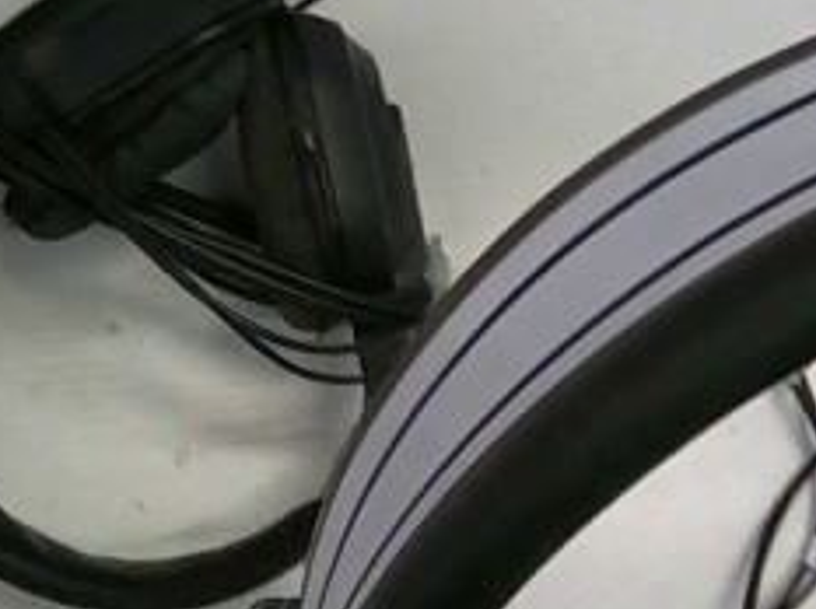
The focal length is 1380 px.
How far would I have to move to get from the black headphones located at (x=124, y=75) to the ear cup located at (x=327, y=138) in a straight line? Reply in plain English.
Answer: 5.5 centimeters or so.
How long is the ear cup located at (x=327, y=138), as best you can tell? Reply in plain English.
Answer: Probably 7.5 centimeters.
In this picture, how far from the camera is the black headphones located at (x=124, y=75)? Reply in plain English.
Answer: 35.1 centimeters, roughly.
